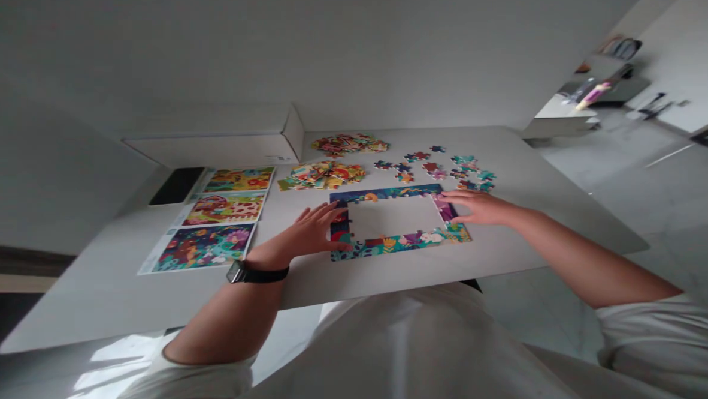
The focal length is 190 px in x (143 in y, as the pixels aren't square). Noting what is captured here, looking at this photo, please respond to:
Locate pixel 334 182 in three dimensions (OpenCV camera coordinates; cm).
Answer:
(-5.0, -6.3, 55.4)

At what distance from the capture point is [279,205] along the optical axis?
0.523 meters

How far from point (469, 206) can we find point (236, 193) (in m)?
0.585

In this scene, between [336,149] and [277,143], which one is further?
[277,143]

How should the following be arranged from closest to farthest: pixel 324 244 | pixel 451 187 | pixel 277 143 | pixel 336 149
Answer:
pixel 324 244 → pixel 451 187 → pixel 336 149 → pixel 277 143

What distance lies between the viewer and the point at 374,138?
2.263ft

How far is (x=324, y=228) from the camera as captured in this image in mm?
397

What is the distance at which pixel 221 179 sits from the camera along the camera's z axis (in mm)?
612

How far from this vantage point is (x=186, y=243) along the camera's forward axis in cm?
48.6

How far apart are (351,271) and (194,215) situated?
430mm

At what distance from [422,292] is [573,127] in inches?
107.29

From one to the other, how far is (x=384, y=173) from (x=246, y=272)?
0.437 m

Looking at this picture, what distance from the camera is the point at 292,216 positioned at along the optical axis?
1.619 feet

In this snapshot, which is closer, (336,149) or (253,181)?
(253,181)

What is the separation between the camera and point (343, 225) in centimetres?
45.9

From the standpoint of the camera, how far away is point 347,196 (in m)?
0.521

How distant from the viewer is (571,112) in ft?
4.422

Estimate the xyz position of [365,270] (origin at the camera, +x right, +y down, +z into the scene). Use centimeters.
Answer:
(2.5, 19.0, 37.7)

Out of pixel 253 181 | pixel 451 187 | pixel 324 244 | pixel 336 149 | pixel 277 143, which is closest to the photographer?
pixel 324 244

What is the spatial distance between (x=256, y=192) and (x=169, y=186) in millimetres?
285

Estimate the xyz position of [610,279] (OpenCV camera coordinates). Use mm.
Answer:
(375, 157, 204)

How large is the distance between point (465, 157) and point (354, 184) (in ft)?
1.321

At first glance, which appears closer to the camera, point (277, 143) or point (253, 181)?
point (253, 181)
